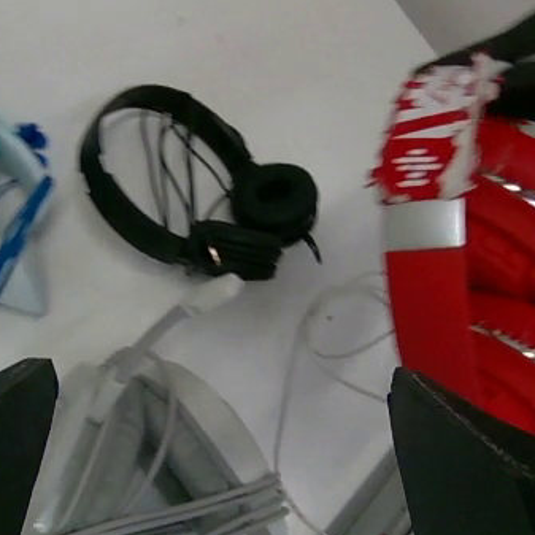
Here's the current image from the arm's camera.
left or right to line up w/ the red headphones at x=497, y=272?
Right, as far as I can tell.

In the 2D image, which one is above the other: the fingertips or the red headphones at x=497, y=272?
The red headphones at x=497, y=272 appears above the fingertips in the 2D image.

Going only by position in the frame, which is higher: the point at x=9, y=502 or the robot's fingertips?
In the frame, the robot's fingertips appear higher than the point at x=9, y=502.

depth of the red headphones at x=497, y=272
Around 23.2 cm.

